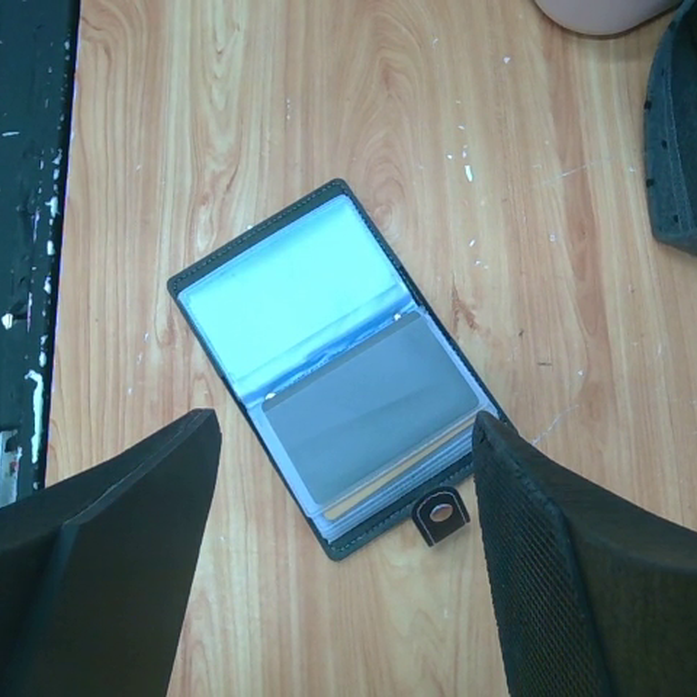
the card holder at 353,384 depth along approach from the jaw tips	4 in
